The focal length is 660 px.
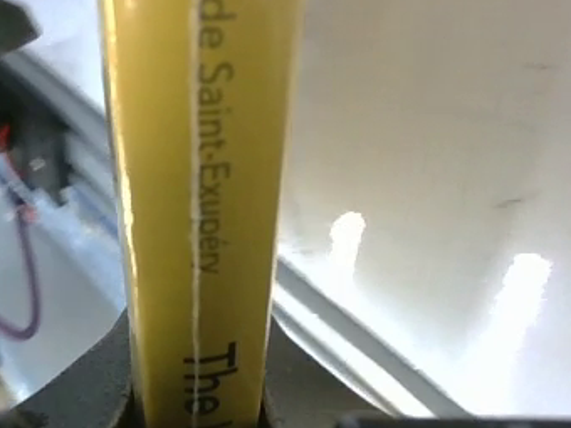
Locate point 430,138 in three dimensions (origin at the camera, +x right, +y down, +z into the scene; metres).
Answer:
(0.040, -0.021, 0.188)

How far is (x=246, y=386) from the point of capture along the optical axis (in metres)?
0.07

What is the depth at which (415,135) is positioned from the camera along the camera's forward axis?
19.2cm

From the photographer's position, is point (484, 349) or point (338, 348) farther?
point (338, 348)

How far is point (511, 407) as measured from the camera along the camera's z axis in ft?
0.67

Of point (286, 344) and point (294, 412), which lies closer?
point (294, 412)

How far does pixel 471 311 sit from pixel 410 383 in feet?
0.15

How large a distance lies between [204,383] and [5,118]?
16.24 inches

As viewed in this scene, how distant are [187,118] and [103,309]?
42.6 centimetres

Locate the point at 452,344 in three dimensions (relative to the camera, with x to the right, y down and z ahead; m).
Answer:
(0.052, 0.041, 0.213)

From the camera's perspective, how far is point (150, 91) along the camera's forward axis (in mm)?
47

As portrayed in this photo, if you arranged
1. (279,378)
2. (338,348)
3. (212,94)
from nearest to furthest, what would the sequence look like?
1. (212,94)
2. (279,378)
3. (338,348)

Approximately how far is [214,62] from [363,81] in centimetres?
15.8

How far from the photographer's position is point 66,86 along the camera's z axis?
0.36 m

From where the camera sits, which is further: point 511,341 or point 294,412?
point 511,341

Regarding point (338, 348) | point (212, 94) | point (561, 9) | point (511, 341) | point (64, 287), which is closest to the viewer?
point (212, 94)

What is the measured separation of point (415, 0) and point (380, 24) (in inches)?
0.54

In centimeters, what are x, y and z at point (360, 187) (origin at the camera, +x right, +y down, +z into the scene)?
(2.4, -0.9, 21.7)

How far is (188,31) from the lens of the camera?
4.4 cm

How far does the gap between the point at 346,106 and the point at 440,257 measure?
0.177ft

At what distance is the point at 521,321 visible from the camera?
0.624 ft

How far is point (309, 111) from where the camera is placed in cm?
22.0

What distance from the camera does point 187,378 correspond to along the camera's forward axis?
69mm
